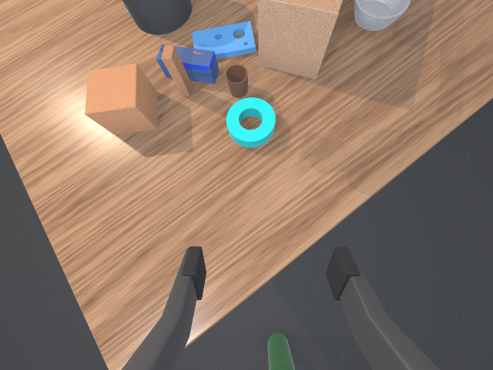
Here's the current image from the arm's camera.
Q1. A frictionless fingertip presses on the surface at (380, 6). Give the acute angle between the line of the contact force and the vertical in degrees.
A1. 1

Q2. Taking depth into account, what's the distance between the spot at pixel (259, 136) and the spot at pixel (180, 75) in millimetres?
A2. 132

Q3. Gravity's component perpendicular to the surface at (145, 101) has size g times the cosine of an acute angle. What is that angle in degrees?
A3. 90

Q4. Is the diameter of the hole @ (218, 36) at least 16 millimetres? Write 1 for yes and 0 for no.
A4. 0

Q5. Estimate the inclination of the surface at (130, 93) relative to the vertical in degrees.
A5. 90

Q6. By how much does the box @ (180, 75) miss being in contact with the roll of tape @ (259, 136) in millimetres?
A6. 72

